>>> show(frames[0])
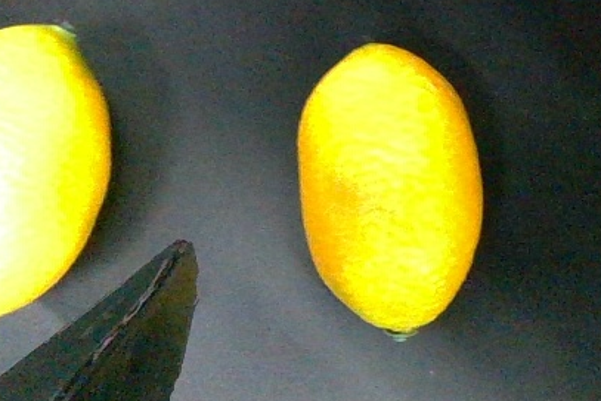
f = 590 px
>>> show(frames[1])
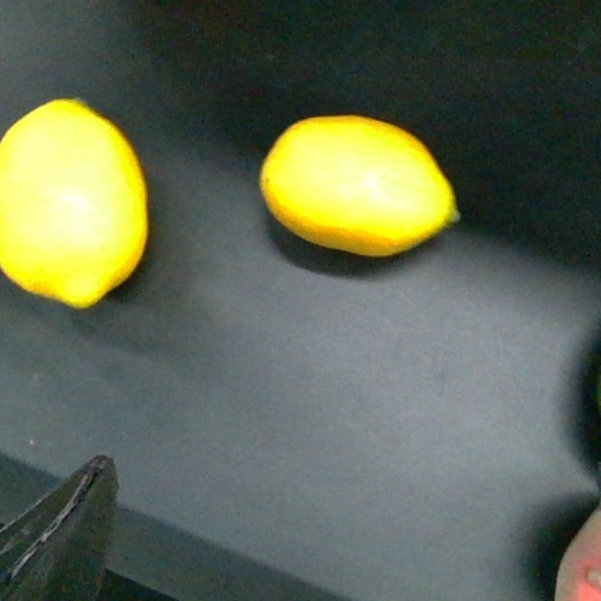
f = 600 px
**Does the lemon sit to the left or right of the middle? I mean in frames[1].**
Left.

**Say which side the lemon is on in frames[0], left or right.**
Right.

